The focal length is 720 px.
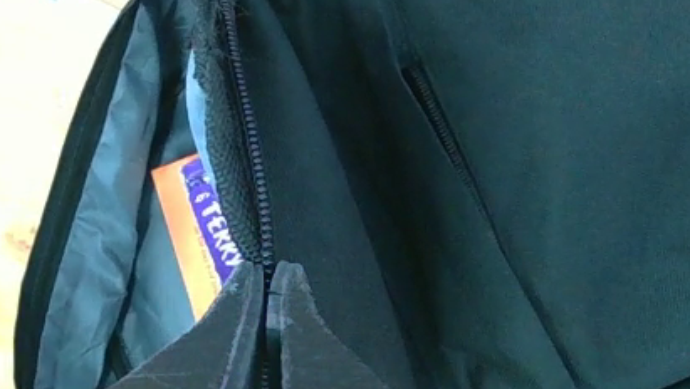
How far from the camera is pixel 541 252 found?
1.078 feet

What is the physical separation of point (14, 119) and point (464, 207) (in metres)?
0.313

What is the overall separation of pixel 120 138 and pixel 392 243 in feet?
0.497

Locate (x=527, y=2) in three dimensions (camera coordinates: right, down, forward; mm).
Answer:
(84, -89, 337)

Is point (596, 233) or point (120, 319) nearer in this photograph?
point (596, 233)

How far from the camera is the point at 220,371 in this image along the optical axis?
0.287 ft

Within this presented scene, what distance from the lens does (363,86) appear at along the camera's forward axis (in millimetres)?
345

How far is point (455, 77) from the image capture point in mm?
342

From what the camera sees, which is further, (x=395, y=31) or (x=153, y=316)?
(x=153, y=316)

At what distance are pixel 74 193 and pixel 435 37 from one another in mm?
203

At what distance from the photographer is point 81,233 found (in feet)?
1.260

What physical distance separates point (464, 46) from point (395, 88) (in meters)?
0.038

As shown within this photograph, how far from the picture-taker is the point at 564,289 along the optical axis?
1.067 feet

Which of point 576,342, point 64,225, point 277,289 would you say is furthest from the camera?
point 64,225

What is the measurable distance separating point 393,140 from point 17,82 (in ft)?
0.920

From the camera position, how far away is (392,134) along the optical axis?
0.340 metres

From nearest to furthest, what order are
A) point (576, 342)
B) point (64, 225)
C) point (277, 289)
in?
1. point (277, 289)
2. point (576, 342)
3. point (64, 225)

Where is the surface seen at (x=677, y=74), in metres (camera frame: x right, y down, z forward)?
(0.145, -0.053, 0.324)

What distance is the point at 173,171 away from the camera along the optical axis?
0.382 meters

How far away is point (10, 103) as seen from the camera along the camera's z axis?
0.472 meters

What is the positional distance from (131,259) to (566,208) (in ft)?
0.741

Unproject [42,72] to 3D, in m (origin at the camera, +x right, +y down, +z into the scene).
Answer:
(-0.202, -0.081, 0.468)

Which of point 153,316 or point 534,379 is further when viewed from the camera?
point 153,316
